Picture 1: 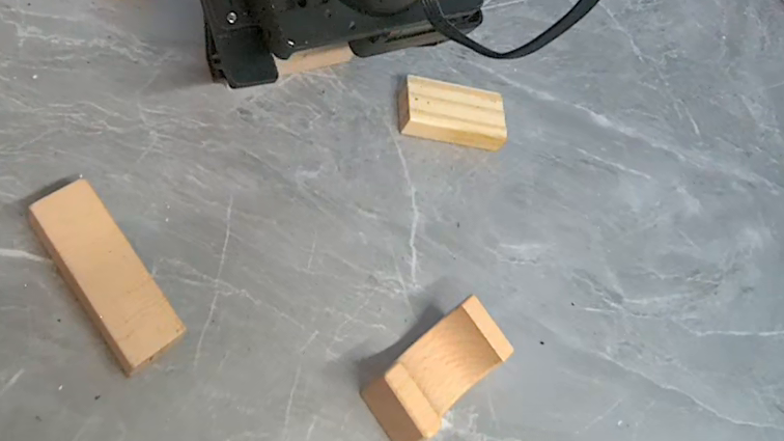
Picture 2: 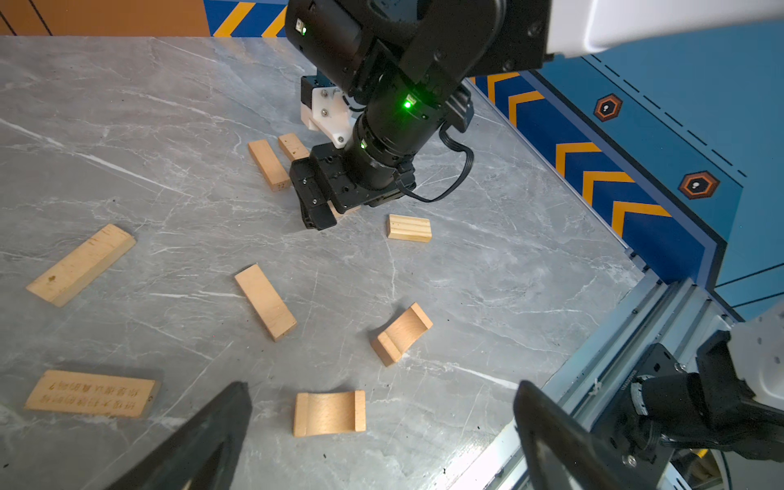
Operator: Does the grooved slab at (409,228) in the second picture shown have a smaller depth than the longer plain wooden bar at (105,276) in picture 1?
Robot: no
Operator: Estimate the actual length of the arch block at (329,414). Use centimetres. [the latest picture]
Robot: 5.9
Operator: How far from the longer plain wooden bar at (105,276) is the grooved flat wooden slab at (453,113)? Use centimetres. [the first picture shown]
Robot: 19.6
